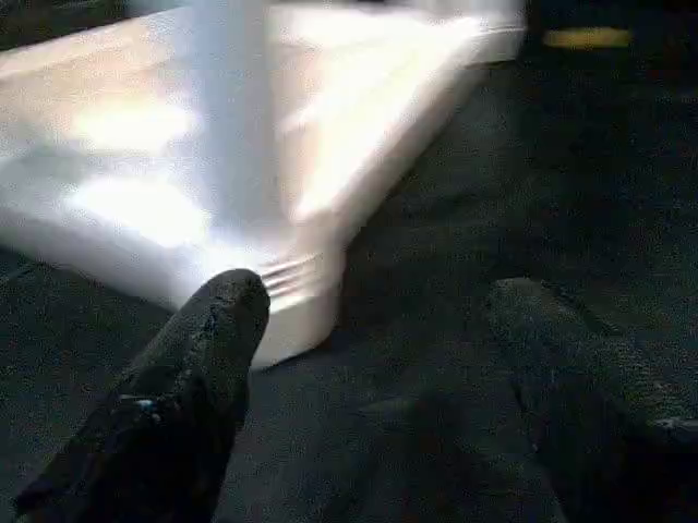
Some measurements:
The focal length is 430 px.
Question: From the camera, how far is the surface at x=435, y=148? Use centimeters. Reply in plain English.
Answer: That's 34.2 cm.

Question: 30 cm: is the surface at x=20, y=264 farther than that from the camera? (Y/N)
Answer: N

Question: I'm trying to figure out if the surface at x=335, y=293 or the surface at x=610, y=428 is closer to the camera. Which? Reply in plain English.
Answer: Closer: the surface at x=610, y=428

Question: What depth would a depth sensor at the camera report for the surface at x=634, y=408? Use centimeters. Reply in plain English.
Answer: Roughly 6.2 cm.

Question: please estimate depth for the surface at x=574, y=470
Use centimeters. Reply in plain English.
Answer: It's roughly 7.4 cm from the lens.

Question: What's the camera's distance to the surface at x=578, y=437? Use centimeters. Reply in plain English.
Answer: Roughly 7.2 cm from the viewpoint.

